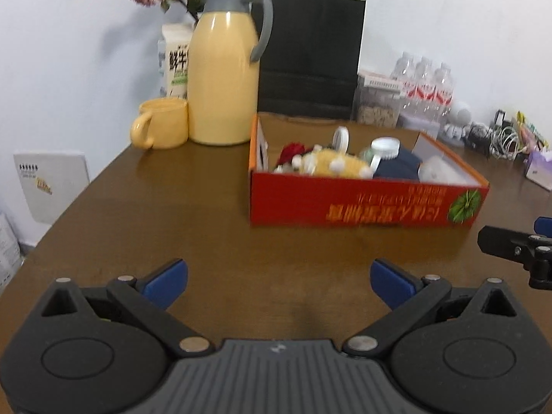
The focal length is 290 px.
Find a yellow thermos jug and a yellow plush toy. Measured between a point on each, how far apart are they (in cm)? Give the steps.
Yellow thermos jug: pixel (226, 50), depth ≈ 44.3 cm
Yellow plush toy: pixel (326, 163), depth ≈ 32.8 cm
Gap in the image plane ≈ 25.3 cm
Depth gap = 44.3 - 32.8 = 11.5 cm
Straight-line distance = √(gap in the image plane² + depth gap²) = √(25.3² + 11.5²) = 27.8 cm
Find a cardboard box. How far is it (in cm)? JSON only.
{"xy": [281, 199], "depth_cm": 30.5}
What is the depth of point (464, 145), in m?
0.731
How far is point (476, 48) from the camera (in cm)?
63.6
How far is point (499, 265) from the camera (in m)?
0.283
